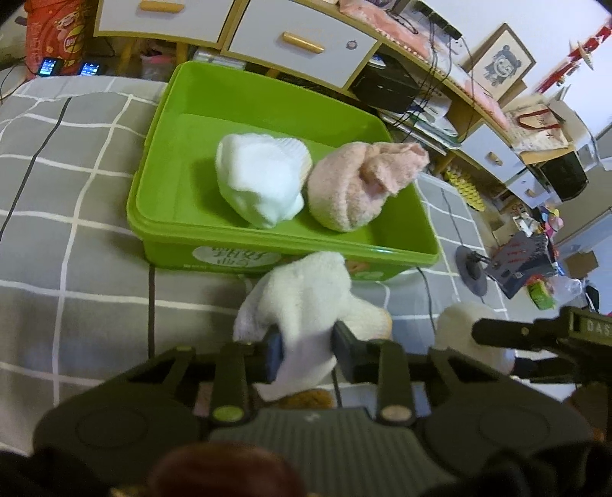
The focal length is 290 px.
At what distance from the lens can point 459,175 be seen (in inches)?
51.63

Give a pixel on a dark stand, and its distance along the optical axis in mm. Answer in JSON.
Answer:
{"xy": [497, 263], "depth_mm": 333}

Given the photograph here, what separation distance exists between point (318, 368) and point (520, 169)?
1.513m

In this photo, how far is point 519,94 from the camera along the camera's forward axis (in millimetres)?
952

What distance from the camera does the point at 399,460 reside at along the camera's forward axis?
4.4cm

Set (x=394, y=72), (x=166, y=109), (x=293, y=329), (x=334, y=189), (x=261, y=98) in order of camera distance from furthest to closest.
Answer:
(x=394, y=72), (x=261, y=98), (x=334, y=189), (x=166, y=109), (x=293, y=329)

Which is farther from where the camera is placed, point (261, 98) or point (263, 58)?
point (263, 58)

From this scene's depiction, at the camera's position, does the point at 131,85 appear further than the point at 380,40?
No

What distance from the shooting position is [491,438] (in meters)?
0.044

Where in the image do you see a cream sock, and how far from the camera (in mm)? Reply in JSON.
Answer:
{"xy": [306, 301], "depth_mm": 136}

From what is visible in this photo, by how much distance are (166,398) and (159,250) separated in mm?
124

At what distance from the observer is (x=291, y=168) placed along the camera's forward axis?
21.8 cm

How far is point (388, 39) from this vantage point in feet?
1.976

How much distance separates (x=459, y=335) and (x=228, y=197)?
0.648ft

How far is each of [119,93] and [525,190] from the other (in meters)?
1.765

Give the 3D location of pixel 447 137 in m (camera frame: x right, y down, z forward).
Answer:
(0.516, -0.480, 0.923)

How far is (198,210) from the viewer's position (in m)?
0.220

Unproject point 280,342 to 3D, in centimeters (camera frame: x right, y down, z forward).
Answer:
(-1.4, 3.6, 12.7)

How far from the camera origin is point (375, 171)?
9.14 inches

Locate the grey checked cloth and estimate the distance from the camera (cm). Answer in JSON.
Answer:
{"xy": [77, 213], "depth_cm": 16.1}
